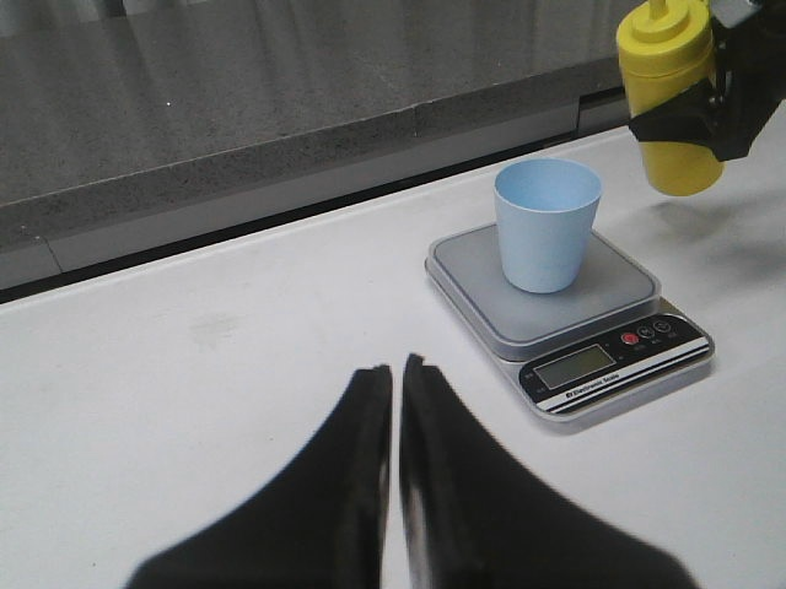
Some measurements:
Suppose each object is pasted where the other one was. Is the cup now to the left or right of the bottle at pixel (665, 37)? right
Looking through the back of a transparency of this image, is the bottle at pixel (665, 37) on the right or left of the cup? left
